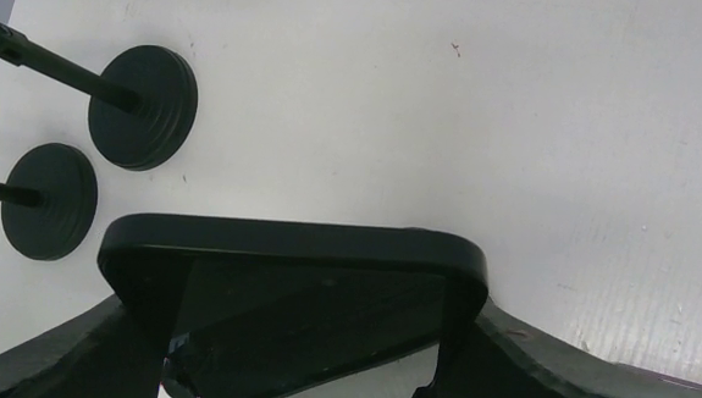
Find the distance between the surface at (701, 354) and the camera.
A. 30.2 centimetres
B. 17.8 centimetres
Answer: A
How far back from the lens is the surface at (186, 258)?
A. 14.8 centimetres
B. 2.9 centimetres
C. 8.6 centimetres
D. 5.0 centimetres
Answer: C
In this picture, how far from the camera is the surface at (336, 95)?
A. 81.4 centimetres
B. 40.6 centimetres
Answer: B
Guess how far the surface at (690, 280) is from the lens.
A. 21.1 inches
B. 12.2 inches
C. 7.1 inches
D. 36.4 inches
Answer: B
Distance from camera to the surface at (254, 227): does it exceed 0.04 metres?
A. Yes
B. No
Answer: A
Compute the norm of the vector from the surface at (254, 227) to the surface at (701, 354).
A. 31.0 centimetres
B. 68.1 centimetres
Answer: A
